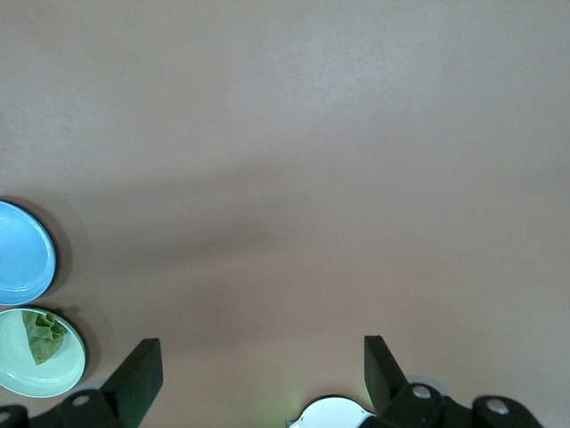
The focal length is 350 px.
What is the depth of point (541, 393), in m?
0.691
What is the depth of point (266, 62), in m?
0.527
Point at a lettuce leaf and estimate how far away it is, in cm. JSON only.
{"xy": [46, 333], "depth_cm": 62.7}
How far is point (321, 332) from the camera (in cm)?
65.6
